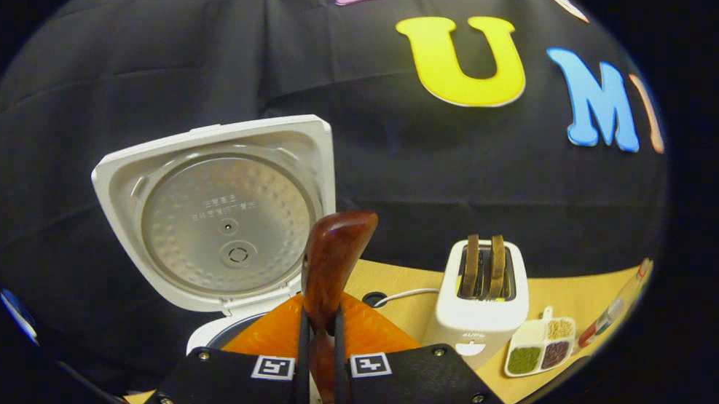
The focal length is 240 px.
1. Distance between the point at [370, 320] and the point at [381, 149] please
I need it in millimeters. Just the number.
609
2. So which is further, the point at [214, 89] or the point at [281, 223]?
point at [214, 89]
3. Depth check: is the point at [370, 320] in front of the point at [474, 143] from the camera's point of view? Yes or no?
Yes.
